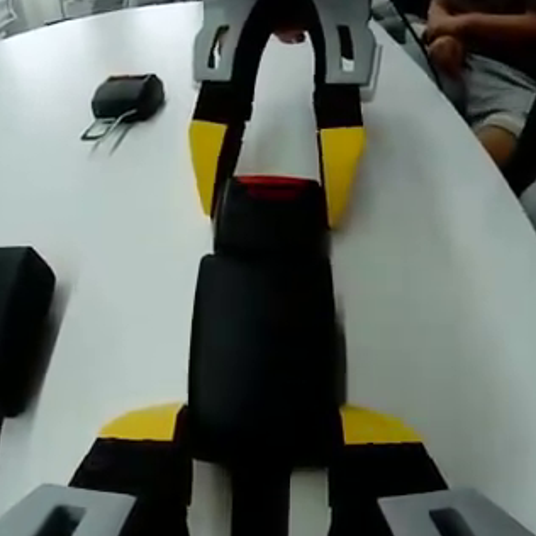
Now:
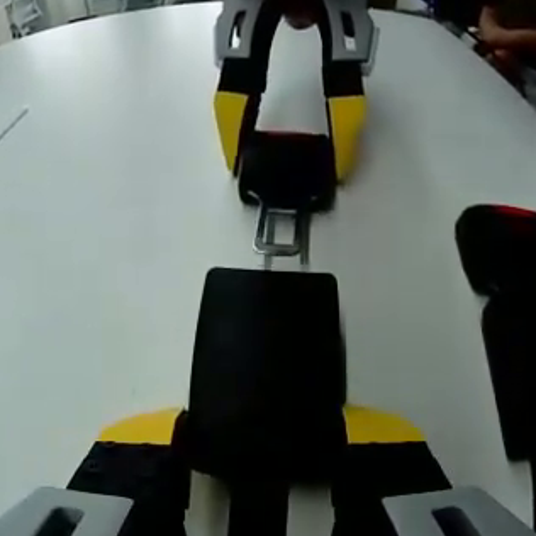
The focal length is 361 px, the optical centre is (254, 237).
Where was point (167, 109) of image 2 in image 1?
[39, 112]
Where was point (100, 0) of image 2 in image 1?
[76, 3]
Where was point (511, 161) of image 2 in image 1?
hidden
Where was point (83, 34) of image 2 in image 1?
[20, 44]
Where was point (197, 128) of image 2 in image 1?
[52, 126]
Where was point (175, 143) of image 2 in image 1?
[30, 140]
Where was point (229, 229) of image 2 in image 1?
[31, 207]
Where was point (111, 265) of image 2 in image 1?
out of view
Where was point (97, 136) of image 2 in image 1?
out of view
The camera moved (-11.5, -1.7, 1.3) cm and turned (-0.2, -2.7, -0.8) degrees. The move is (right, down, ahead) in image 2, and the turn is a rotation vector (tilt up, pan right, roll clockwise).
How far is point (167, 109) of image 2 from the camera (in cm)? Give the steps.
In image 1: (39, 112)
Lens distortion: too large to triangulate
Estimated depth ≈ 27.7 cm
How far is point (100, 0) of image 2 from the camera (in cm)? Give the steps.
In image 1: (76, 3)
Lens distortion: too large to triangulate
Estimated depth ≈ 327.3 cm
